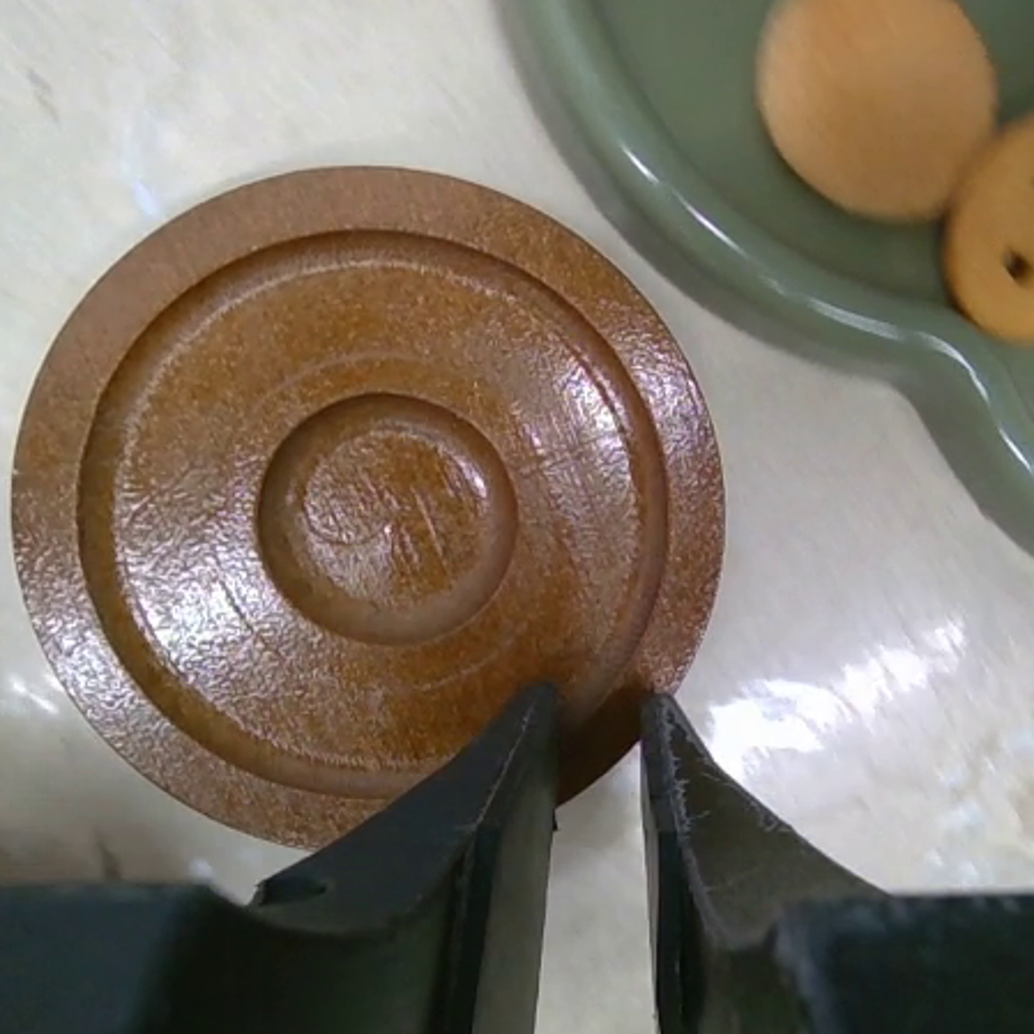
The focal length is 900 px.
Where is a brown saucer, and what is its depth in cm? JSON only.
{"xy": [367, 454], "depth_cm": 14.7}
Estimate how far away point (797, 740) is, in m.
0.171
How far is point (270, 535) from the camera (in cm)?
14.4
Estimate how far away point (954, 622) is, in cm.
17.5
